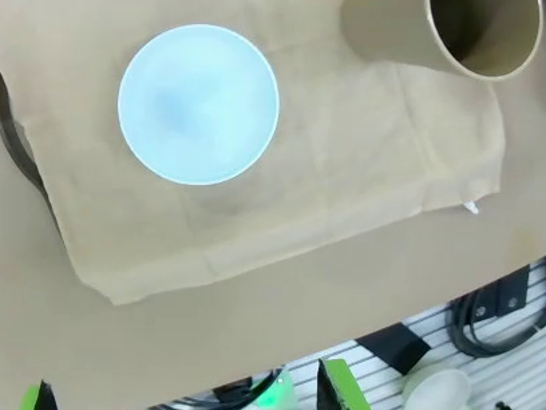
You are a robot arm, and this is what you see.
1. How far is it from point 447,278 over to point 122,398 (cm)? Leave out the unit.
35.9
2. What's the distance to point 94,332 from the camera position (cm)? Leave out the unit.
42.7
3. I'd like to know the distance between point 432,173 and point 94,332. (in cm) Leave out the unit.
34.6
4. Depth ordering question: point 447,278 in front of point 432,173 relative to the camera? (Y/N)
N
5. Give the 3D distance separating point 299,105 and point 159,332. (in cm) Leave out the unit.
24.4
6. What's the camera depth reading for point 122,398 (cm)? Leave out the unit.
45.3
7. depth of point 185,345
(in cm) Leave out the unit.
44.9
